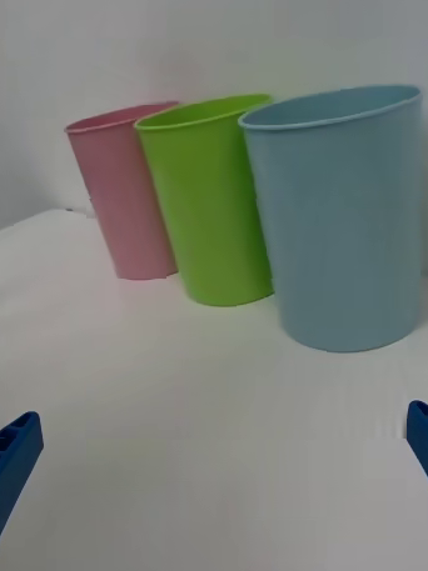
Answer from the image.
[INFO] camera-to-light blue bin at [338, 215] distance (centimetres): 41
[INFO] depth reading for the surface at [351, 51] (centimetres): 52
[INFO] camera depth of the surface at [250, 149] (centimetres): 44
